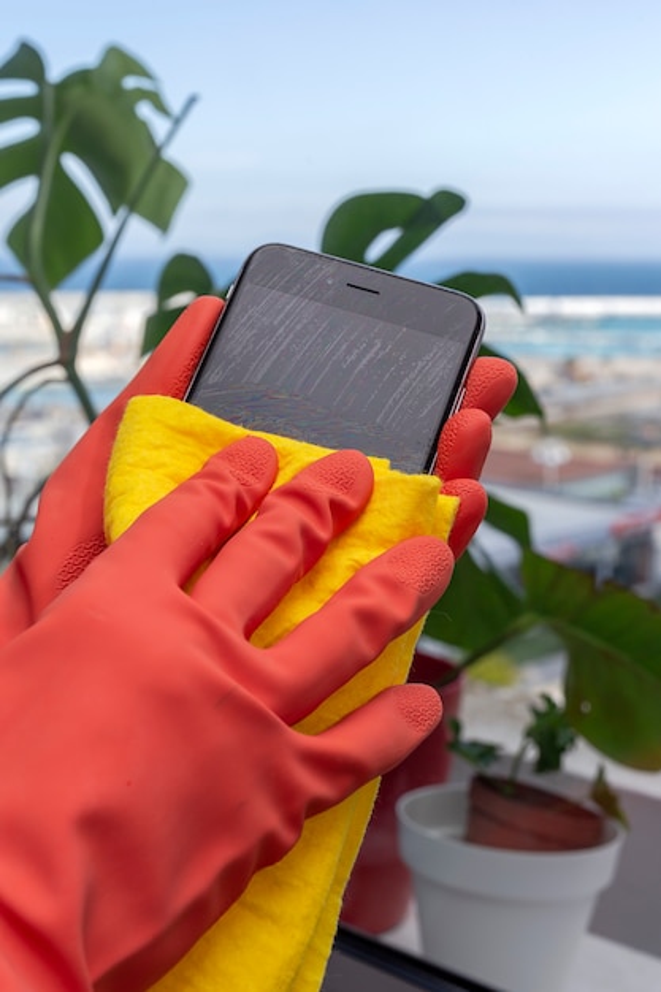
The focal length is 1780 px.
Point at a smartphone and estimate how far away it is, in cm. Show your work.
Location: (338, 355)
Opposite edges: (211, 339), (465, 374)
Apparent span = √((465 − 211)² + (374 − 339)²) = 256 px
Physical span ≈ 7.5 cm
Distance = focal length × physical span ÷ apparent span = 1780 × 7.5 ÷ 256 = 52.1 cm
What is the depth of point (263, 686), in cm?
45.6
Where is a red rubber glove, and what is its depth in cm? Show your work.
Location: (473, 444)
Opposite edges: (455, 557), (490, 358)
Apparent span = √((490 − 455)² + (557 − 358)²) = 202 px
Physical span ≈ 5.7 cm
Distance = focal length × physical span ÷ apparent span = 1780 × 5.7 ÷ 202 = 50.2 cm
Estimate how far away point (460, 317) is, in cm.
52.1
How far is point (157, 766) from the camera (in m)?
0.441
